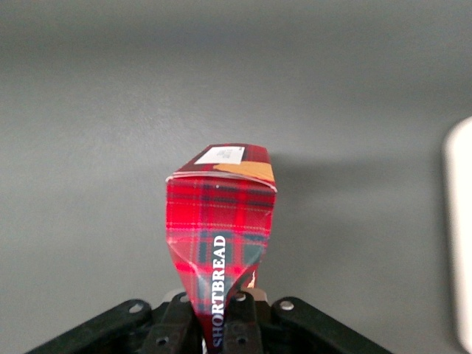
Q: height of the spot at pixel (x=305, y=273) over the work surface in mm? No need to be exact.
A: 0 mm
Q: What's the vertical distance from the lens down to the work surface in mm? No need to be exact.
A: 296 mm
